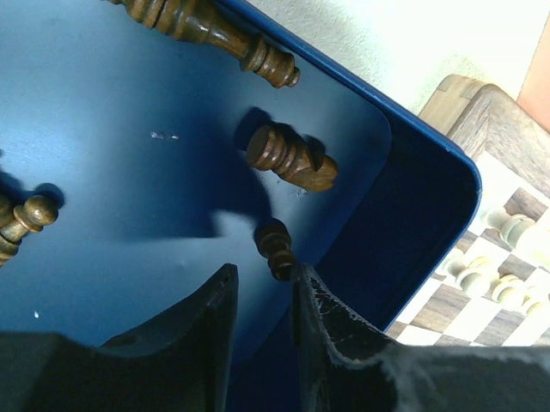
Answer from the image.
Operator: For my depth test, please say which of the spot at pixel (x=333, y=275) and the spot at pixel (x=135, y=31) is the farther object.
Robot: The spot at pixel (x=333, y=275).
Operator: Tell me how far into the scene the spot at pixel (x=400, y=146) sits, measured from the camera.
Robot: Approximately 159 millimeters.
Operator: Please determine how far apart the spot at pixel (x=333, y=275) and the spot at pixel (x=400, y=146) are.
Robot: Approximately 66 millimeters.
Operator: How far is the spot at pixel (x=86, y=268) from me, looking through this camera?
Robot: Approximately 155 millimeters.
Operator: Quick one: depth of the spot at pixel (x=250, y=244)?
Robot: Approximately 170 millimeters.
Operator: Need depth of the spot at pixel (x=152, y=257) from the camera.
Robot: Approximately 160 millimeters.
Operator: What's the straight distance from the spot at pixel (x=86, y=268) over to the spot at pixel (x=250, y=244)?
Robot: Approximately 69 millimeters.
